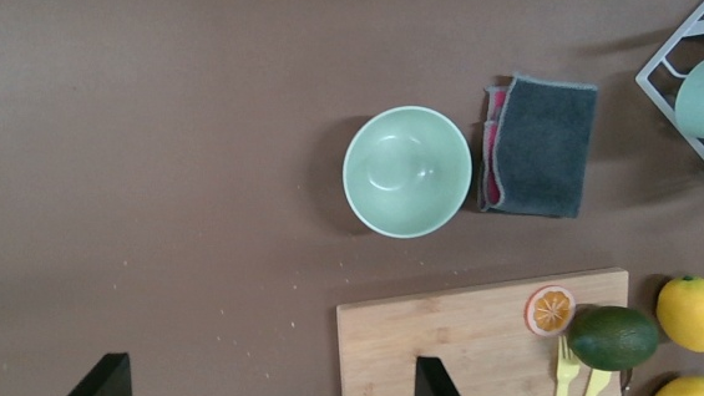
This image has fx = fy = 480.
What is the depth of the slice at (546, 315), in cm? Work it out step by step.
True size ≈ 5.9 cm
Edges: (537, 334), (561, 286)
Size in the image = √((561 − 537)² + (334 − 286)²) = 54 px
Depth = focal length × true size ÷ size in the image = 480 × 5.9 ÷ 54 = 52.4 cm
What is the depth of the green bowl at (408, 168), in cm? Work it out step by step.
True size ≈ 11.9 cm
Edges: (360, 218), (454, 125)
Size in the image = √((454 − 360)² + (218 − 125)²) = 132 px
Depth = focal length × true size ÷ size in the image = 480 × 11.9 ÷ 132 = 43.3 cm
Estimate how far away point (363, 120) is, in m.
0.47
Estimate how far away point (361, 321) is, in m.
0.50
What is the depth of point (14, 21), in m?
0.42
